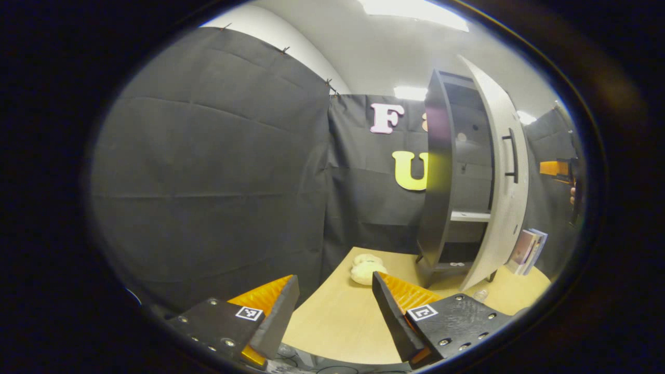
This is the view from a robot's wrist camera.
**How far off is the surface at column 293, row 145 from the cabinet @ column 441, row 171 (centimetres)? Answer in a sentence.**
Taking depth into account, the cabinet @ column 441, row 171 and the surface at column 293, row 145 are 89.5 cm apart.

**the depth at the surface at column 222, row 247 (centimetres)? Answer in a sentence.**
The distance from the camera to the surface at column 222, row 247 comes out to 59.6 cm.

